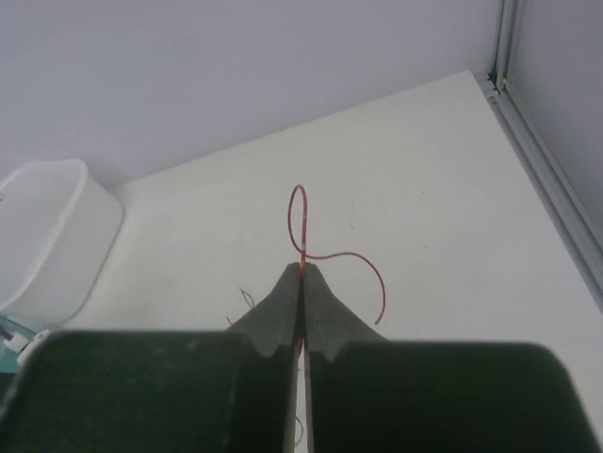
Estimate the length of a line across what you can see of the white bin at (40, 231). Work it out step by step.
Actual span ≈ 35.4 cm
Edge pixels: (61, 161), (61, 321)
Span in the image = 321 − 161 = 160 px
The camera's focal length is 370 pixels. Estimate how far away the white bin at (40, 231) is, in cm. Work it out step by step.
Distance from the camera = focal length × actual span ÷ span in the image = 370 × 35.4 ÷ 160 = 81.9 cm
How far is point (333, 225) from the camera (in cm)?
69.4
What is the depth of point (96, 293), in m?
0.775
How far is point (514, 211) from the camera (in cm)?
60.5
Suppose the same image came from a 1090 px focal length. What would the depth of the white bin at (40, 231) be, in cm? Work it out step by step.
Distance from the camera = focal length × actual span ÷ span in the image = 1090 × 35.4 ÷ 160 = 241.2 cm
